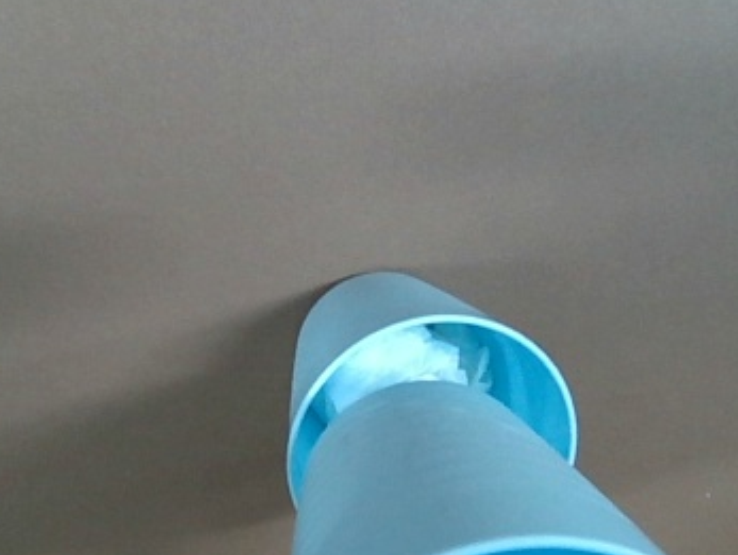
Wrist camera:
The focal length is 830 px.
nearer the camera, the point at 269,60 or the point at 634,260: the point at 269,60
nearer the camera, the point at 141,194 or the point at 590,456: the point at 141,194
spatial distance the point at 241,345 to the point at 141,194: 2.3 inches
depth reading for the point at 249,45: 9.9 inches
the point at 241,345 distance from lens: 10.8 inches
